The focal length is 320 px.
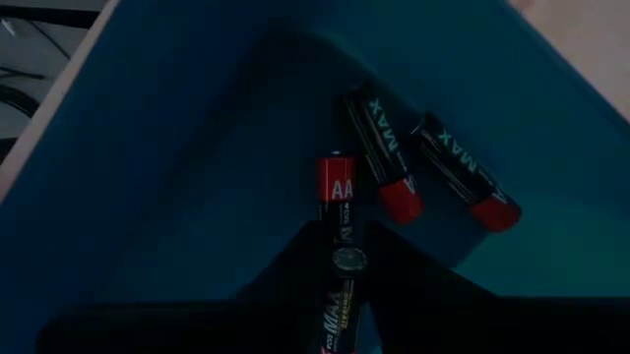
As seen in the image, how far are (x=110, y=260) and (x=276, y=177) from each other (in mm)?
73

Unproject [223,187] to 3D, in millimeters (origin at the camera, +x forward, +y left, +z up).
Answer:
(121, 35, -3)

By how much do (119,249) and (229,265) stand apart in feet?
0.139

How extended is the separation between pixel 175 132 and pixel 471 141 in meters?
0.100

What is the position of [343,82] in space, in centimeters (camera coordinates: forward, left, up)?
(11.1, -0.9, 3.4)

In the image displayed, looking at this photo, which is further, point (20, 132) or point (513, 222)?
point (20, 132)

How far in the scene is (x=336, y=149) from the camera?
0.382 ft

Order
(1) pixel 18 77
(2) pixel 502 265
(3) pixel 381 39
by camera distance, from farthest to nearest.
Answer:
(1) pixel 18 77 → (2) pixel 502 265 → (3) pixel 381 39

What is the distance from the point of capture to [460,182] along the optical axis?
109 millimetres

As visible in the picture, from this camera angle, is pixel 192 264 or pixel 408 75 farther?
pixel 192 264

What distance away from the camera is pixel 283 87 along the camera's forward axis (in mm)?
111

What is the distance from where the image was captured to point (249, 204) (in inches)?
4.86

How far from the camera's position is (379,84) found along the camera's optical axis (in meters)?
0.111

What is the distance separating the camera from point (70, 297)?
0.119m

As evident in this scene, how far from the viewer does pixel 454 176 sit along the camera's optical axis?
0.357 feet

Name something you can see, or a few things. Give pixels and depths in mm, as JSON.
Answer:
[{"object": "AA battery", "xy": [337, 192], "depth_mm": 104}]

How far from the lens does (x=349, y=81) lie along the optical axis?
11.1cm
